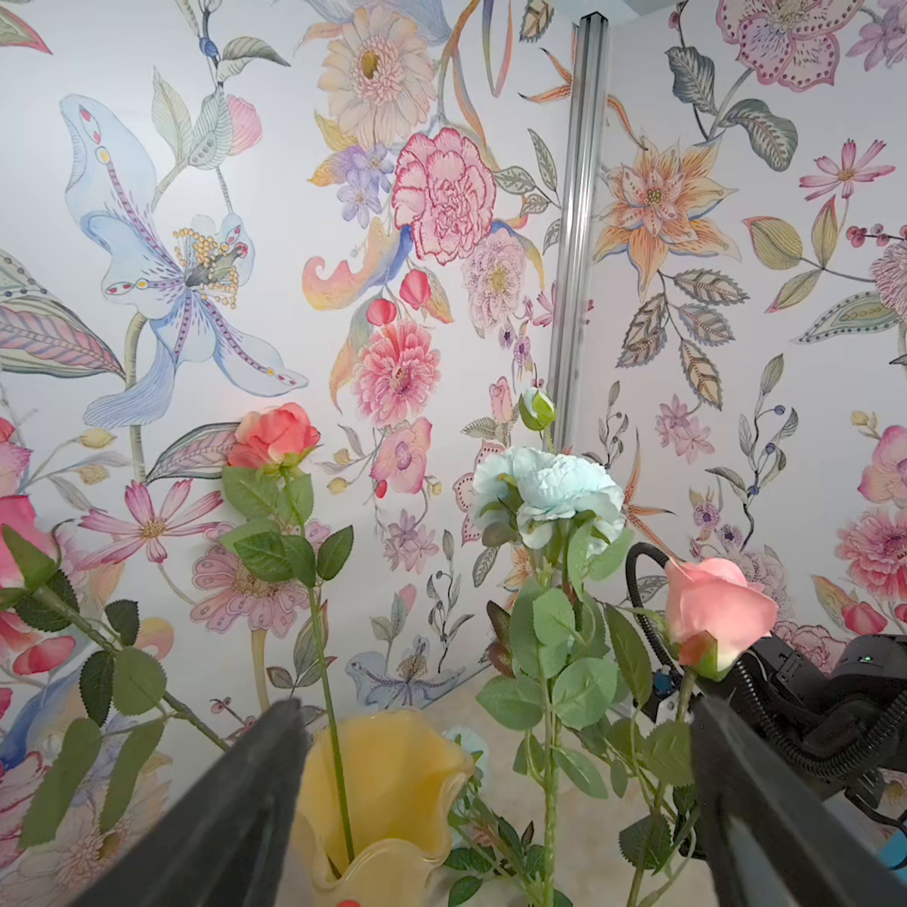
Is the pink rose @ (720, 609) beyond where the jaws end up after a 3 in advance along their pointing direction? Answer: yes
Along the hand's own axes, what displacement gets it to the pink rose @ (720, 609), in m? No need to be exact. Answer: 0.12 m right, 0.10 m down, 0.14 m forward
